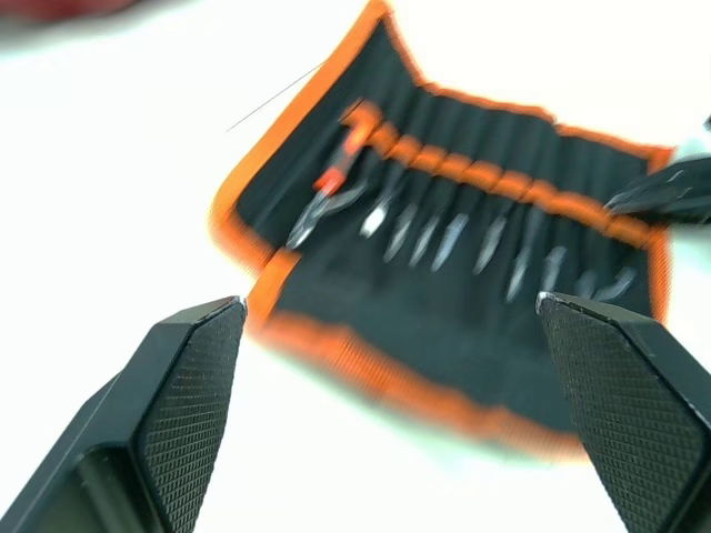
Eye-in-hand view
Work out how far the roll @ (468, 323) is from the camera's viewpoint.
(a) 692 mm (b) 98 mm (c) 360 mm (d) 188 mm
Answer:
d
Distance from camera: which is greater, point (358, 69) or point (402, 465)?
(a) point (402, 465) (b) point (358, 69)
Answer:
b
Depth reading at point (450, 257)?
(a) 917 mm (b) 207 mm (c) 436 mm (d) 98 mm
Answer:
b
